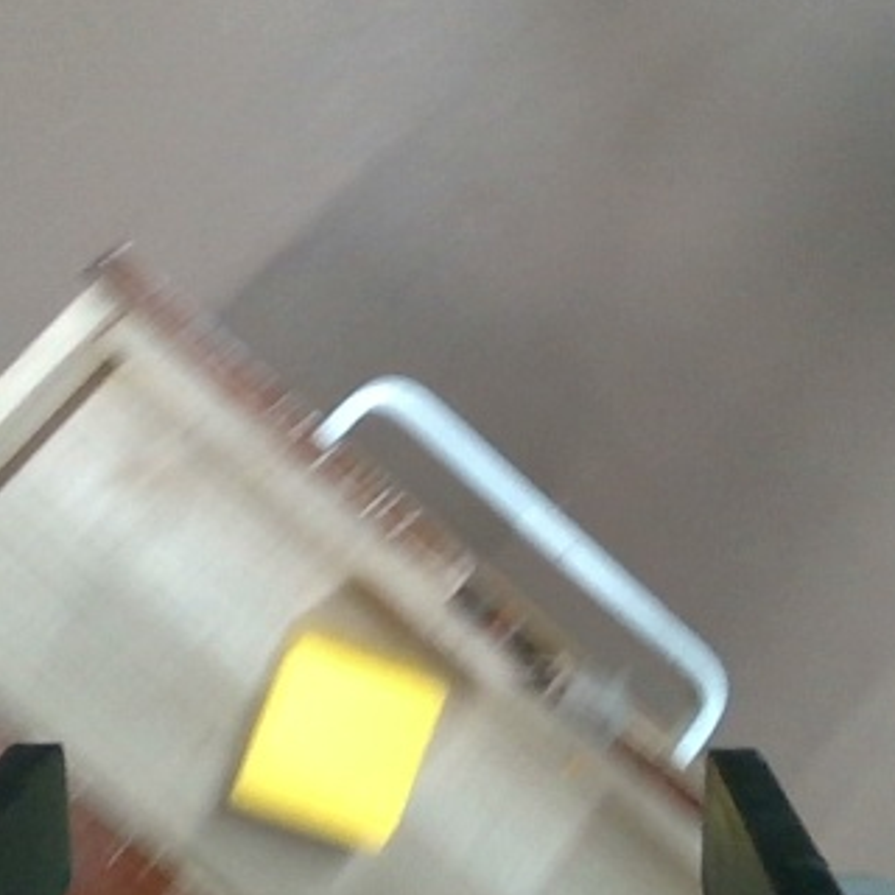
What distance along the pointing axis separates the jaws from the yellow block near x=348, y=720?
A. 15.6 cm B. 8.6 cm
A

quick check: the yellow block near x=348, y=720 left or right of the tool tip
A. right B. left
B

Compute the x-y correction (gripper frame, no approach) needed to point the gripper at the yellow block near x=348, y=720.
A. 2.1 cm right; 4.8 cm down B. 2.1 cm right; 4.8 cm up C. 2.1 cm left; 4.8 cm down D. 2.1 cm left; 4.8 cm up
C

